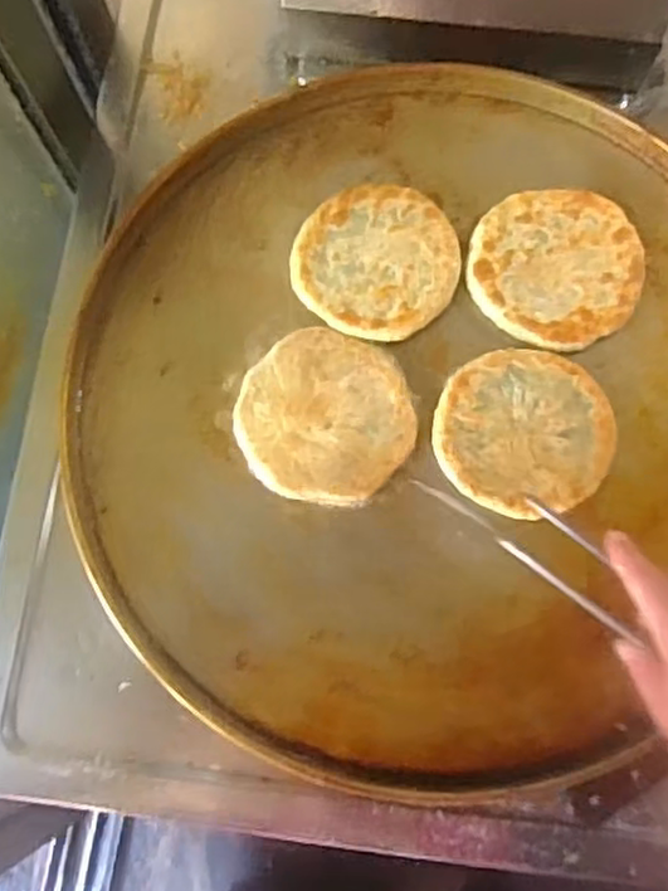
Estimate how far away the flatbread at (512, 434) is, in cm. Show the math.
Endpoints: (430, 434), (617, 434)
Physical size ≈ 13.2 cm
Apparent size = 617 - 430 = 187 px
Focal length ≈ 830 px
Depth = focal length × physical size / apparent size = 830 × 13.2 / 187 = 58.6 cm
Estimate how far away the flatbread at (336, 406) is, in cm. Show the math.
Endpoints: (231, 419), (418, 419)
Physical size ≈ 13.4 cm
Apparent size = 418 - 231 = 187 px
Depth = focal length × physical size / apparent size = 830 × 13.4 / 187 = 59.5 cm
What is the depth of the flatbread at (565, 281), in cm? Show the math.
Endpoints: (464, 271), (646, 271)
Physical size ≈ 13.4 cm
Apparent size = 646 - 464 = 182 px
Depth = focal length × physical size / apparent size = 830 × 13.4 / 182 = 61.1 cm
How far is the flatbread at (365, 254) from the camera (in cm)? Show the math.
Endpoints: (288, 262), (462, 262)
Physical size ≈ 13.0 cm
Apparent size = 462 - 288 = 174 px
Depth = focal length × physical size / apparent size = 830 × 13.0 / 174 = 62.0 cm
